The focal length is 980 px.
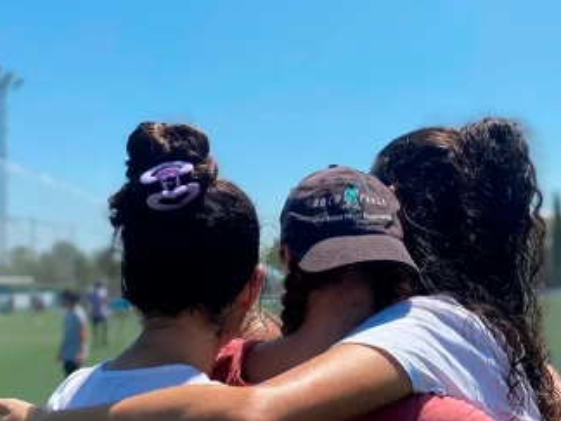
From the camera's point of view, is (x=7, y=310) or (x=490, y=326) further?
(x=7, y=310)

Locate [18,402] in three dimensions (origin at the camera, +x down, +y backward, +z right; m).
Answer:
(0.33, -1.66, -0.45)

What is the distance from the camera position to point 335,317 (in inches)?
70.8

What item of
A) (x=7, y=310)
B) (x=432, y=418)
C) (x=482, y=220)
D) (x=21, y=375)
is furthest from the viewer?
(x=7, y=310)

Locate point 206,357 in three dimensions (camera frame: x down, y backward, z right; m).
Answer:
(0.26, -1.73, -0.13)

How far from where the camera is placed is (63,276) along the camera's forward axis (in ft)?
207

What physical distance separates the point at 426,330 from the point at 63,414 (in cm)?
62

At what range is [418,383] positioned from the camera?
1569mm

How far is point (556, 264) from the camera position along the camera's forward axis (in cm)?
7378

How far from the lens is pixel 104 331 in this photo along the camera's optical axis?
2684cm

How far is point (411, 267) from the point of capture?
1.80 m

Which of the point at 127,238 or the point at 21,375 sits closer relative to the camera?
the point at 127,238

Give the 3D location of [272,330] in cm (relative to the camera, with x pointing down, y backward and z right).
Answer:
(26, -210, -2)

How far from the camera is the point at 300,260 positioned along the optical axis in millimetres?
1786

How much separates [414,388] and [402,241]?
332 millimetres

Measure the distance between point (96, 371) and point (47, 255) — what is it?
62230 mm

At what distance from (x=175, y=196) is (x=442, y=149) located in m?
0.59

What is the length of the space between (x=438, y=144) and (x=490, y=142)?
10 centimetres

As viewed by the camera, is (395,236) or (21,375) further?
(21,375)

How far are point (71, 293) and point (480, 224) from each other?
1560 cm

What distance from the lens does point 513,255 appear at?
6.40 ft

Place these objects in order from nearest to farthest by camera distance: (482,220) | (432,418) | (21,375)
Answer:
(432,418) → (482,220) → (21,375)

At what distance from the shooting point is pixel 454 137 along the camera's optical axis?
1981 mm
